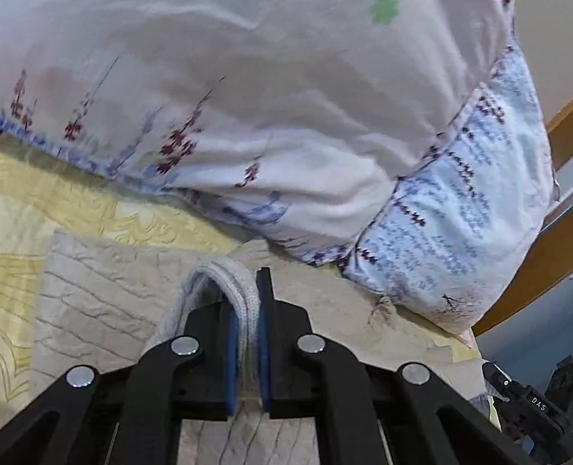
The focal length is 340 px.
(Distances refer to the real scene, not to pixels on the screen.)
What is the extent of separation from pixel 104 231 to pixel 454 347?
0.60m

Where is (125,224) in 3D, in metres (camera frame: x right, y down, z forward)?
(-0.105, -0.004, 0.206)

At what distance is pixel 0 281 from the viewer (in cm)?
12.4

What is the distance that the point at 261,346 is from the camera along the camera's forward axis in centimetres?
9.1

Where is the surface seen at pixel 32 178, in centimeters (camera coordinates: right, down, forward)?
(-15.8, -3.1, 16.6)

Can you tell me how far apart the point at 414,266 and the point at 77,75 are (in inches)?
14.39

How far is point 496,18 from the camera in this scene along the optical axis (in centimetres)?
22.6

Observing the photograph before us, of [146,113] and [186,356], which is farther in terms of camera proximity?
[146,113]

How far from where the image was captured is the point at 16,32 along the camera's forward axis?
0.10m

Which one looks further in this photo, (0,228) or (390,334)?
(390,334)

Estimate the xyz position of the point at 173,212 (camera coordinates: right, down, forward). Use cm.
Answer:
(-8.1, -1.4, 23.4)

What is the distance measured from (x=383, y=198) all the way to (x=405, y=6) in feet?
0.63

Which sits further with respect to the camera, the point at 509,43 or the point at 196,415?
the point at 509,43

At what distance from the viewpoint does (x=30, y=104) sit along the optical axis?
140mm

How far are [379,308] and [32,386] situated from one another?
0.35 metres

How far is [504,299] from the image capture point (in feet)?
5.13

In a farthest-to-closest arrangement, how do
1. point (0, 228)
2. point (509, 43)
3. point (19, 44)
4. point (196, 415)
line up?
1. point (509, 43)
2. point (0, 228)
3. point (19, 44)
4. point (196, 415)

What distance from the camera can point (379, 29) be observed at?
0.18 m

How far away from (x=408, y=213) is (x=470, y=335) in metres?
0.49

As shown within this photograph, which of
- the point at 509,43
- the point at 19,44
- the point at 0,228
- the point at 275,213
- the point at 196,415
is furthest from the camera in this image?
the point at 509,43

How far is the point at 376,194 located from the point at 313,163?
0.10 metres

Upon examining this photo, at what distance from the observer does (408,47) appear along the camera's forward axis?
20.2cm

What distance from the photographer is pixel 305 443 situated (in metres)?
0.17
